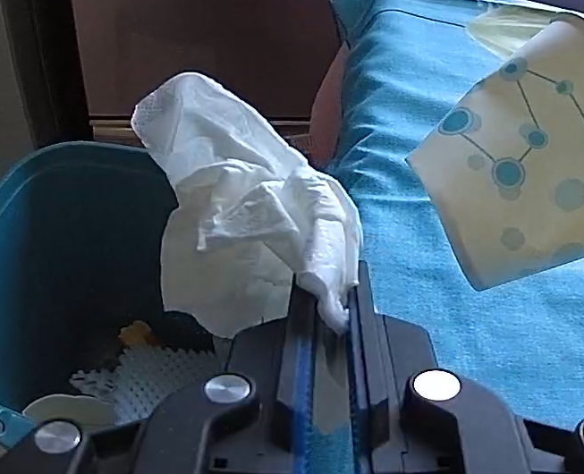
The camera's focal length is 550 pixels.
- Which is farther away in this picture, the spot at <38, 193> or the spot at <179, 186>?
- The spot at <38, 193>.
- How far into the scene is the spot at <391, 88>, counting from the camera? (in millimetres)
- 311 mm.
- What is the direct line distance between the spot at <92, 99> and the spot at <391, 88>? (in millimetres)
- 519 mm.
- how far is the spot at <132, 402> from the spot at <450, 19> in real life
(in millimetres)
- 363 mm.
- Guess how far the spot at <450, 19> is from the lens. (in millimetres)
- 387 mm.
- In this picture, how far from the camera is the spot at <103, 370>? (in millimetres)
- 386 mm.
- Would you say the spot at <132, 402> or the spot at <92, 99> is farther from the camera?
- The spot at <92, 99>.
